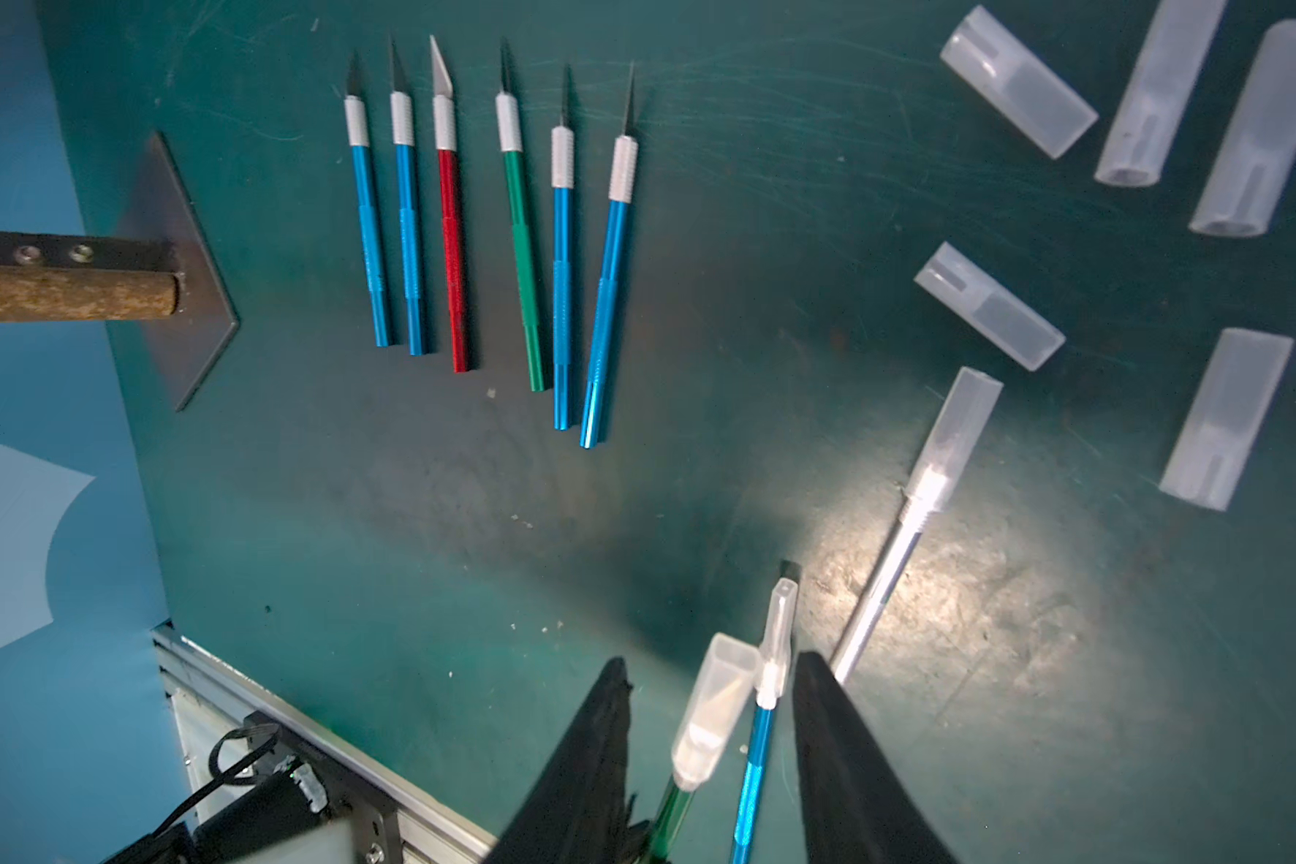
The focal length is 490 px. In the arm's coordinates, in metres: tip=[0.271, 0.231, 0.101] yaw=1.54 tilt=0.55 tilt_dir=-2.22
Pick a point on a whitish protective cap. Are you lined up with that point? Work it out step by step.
Whitish protective cap: at (786, 589)
Going straight down, the gripper lands at: (820, 526)
Offset right in the image: about -0.011 m
Offset up in the image: about -0.023 m
Image right, in the arm's axes = (cos(yaw), sin(yaw)) = (cos(1.54), sin(1.54)) = (0.031, 1.000)
Image up, in the arm's axes = (-sin(yaw), cos(yaw)) = (-1.000, 0.031)
Move = offset right * image right + offset up * image up = -0.011 * (0.031, 1.000) + (-0.023) * (-1.000, 0.031) = (0.023, -0.012) m
Target = tip + move = (0.271, 0.231) + (0.023, -0.012) = (0.294, 0.219) m
Distance to move = sqrt(0.023^2 + (-0.012)^2) = 0.026 m
Lined up (within 0.02 m)? 0.026 >= 0.02, so no
